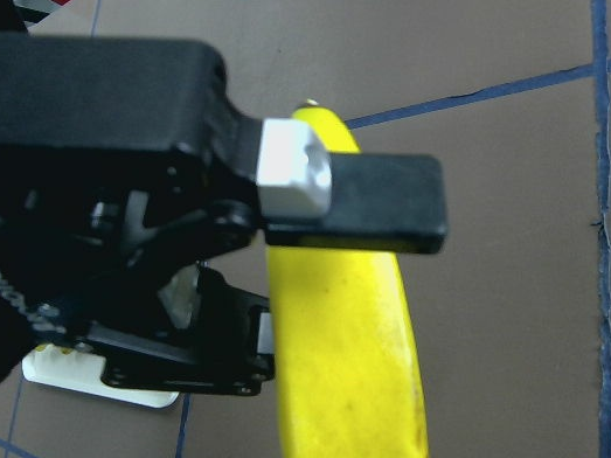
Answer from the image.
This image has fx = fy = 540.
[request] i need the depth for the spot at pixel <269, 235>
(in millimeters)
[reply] 124 millimeters
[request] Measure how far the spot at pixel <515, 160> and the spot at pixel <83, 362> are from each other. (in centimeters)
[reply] 58.9 centimeters
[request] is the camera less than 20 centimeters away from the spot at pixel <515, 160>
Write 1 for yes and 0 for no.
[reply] 0
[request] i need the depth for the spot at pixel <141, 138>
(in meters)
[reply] 0.092 meters
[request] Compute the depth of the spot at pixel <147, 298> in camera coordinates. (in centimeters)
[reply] 14.6 centimeters
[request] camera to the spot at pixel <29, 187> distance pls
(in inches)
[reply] 4.1 inches
